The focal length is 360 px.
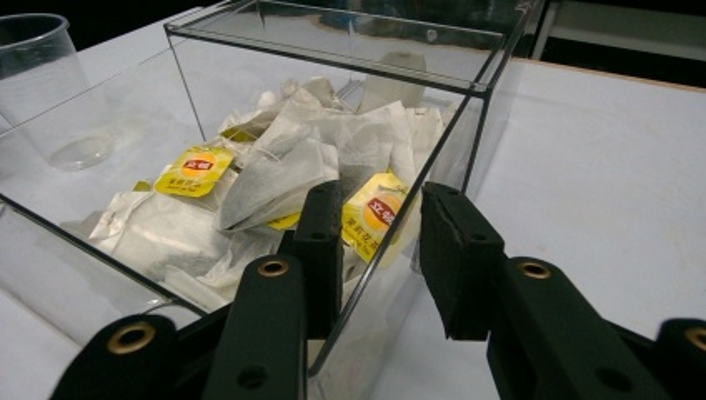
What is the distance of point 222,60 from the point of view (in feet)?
0.590

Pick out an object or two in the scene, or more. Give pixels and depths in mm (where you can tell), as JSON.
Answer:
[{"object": "box wall", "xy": [392, 250]}, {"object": "tea bags", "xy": [290, 167], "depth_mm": 163}, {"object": "yellow paper tag", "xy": [190, 170]}]

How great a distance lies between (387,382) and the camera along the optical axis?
0.519 feet

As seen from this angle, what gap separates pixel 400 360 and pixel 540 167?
18.1 centimetres

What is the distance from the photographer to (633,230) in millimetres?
218

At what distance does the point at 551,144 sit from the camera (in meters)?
0.284

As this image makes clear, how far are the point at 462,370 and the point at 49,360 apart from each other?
192mm

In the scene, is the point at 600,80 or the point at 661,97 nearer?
the point at 661,97

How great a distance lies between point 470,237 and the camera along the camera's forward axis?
7.3 centimetres

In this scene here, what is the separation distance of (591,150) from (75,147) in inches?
15.06

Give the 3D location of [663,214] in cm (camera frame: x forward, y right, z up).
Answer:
(22.7, 19.8, -0.8)

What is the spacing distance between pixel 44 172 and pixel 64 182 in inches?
0.93

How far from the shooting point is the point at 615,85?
1.154 ft

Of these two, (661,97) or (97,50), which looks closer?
(661,97)

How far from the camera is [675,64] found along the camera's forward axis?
158.5cm

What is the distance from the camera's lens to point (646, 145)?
0.280m

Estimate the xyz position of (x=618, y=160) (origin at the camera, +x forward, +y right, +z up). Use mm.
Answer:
(268, 200, 30)

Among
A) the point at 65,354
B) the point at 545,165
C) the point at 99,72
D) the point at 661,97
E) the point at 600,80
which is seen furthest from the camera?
the point at 99,72
